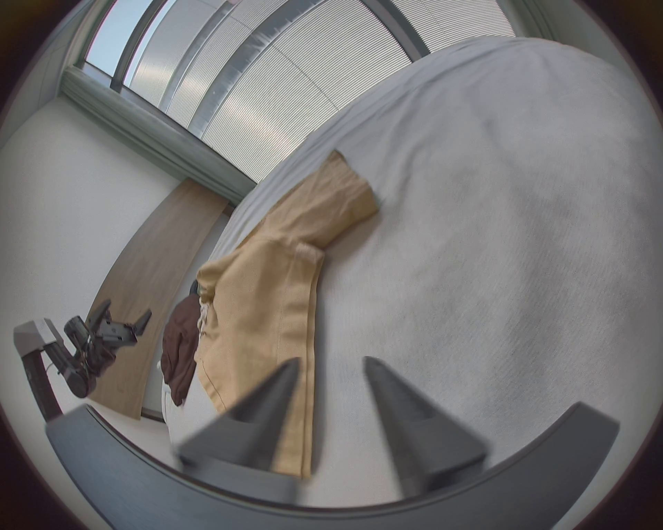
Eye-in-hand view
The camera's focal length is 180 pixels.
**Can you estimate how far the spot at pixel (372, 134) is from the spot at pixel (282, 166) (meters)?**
Approximately 0.636 m

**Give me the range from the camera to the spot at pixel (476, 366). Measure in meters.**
Approximately 0.062 m

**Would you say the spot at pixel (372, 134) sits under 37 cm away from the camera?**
Yep

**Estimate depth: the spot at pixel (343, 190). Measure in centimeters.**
Approximately 15.8 cm

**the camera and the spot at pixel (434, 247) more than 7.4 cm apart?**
Yep

